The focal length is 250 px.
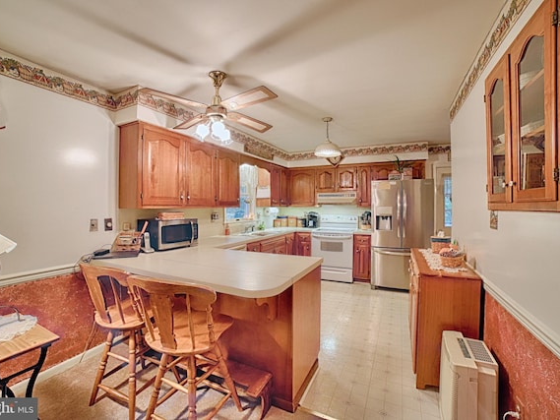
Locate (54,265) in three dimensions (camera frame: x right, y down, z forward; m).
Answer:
(-1.83, 0.45, 2.10)

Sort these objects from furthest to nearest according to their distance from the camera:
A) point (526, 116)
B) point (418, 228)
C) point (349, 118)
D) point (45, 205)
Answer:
point (418, 228) > point (349, 118) > point (45, 205) > point (526, 116)

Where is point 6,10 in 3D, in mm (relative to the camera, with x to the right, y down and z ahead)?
(-1515, -1107, 1438)

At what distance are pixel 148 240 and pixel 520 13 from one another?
3.03 metres

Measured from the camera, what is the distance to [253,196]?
15.1ft

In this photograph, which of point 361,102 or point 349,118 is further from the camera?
point 349,118

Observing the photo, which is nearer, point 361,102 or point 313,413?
point 313,413

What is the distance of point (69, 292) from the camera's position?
2172mm

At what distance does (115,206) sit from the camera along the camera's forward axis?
2.50 metres

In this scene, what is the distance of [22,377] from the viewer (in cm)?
189

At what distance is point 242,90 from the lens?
235cm

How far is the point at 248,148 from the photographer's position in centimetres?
399

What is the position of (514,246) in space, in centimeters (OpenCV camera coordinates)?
(116, 18, 123)

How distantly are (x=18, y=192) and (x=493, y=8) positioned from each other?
328 centimetres

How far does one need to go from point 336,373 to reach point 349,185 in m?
3.44

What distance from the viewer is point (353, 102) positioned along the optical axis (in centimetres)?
267

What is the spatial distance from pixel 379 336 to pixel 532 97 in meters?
2.33

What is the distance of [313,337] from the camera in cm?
196

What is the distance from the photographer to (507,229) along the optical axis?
1.31 m

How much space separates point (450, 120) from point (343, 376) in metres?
2.96

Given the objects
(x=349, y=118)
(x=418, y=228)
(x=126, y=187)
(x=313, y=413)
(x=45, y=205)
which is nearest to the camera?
(x=313, y=413)

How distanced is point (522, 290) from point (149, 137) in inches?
114

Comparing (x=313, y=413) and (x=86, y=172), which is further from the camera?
(x=86, y=172)
